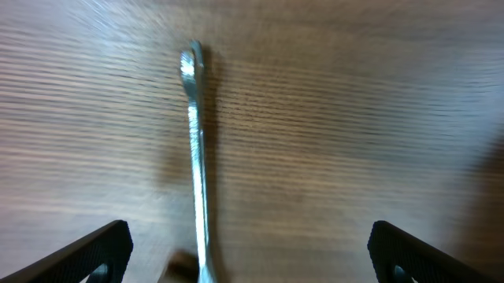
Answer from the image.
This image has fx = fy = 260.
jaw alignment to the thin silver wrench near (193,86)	Left 0.020 m, then up 0.051 m
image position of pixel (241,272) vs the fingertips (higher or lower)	Lower
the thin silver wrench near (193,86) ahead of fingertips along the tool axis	0.018 m
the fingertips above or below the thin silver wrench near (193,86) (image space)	Below
